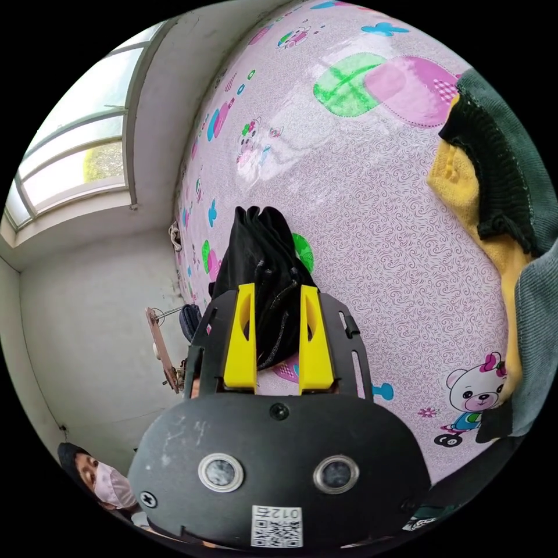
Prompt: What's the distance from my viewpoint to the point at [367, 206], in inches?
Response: 8.8

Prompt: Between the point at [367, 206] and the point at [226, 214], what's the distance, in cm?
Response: 55.4

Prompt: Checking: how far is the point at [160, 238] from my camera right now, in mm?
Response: 2389

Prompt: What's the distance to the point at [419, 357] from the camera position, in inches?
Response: 7.7

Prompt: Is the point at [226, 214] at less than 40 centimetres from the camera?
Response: no

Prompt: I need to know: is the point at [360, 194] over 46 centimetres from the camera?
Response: no

